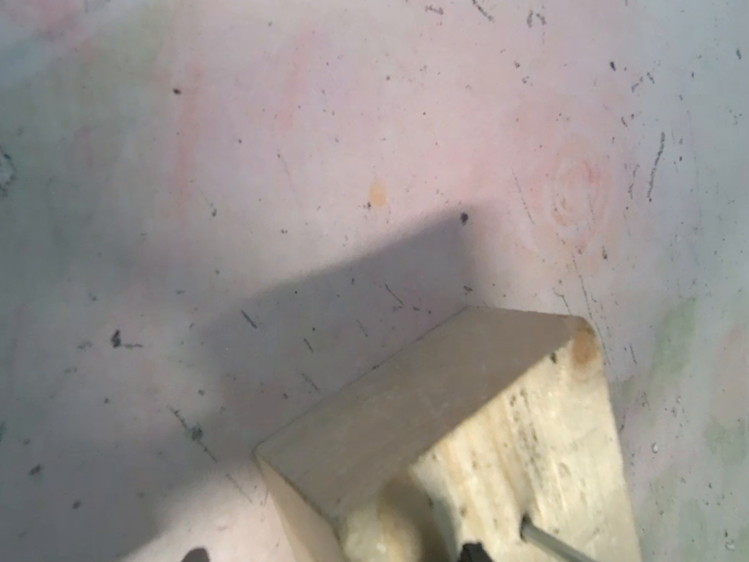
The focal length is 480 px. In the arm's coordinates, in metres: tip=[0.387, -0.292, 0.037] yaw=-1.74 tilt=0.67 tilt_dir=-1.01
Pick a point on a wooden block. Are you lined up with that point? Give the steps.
Wooden block: at (469, 437)
Where the gripper would land, going straight down: (331, 555)
Error right in the picture ≈ 0.021 m
Error up in the picture ≈ 0.023 m
Picture right, in the arm's axes = (cos(yaw), sin(yaw)) = (cos(-1.74), sin(-1.74)) = (-0.168, -0.986)
Picture up, in the arm's axes = (-sin(yaw), cos(yaw)) = (0.986, -0.168)
Move = error right × picture right + error up × picture up = 0.021 × (-0.168, -0.986) + 0.023 × (0.986, -0.168) = (0.019, -0.025) m
Target = tip + move = (0.387, -0.292) + (0.019, -0.025) = (0.406, -0.317) m
Distance to move = √(0.019² + (-0.025)²) = 0.031 m
Lined up (within 0.02 m)? 0.031 ≥ 0.02, so no
